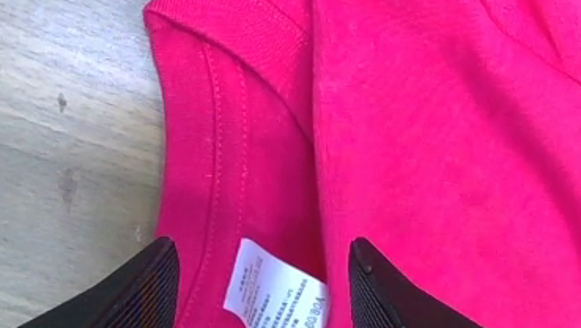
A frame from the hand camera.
Which way must the pink t-shirt @ (399, 65) move, left or right in the image, to line up with the gripper?
A: right
B: left
Answer: B
Toward the white label @ (279, 301): must the pink t-shirt @ (399, 65) shift left or right in the frame?
A: left
B: right
Answer: A
Which vertical direction in the image is the white label @ (279, 301) from the pink t-shirt @ (399, 65)? Pick up or down.
A: down
B: up
Answer: A
